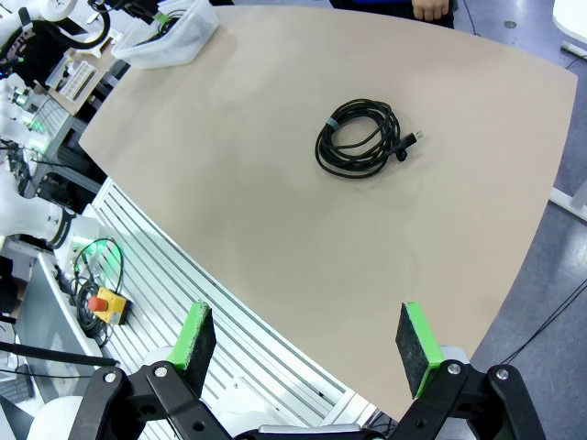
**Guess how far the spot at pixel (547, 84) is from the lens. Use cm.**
approximately 38.9 cm

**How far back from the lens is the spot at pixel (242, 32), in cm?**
approximately 73.3 cm

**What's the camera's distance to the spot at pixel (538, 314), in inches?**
approximately 39.2 in

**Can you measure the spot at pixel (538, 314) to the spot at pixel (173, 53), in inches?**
approximately 58.9 in

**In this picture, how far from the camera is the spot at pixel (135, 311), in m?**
approximately 0.774 m

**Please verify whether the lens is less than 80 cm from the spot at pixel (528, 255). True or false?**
false

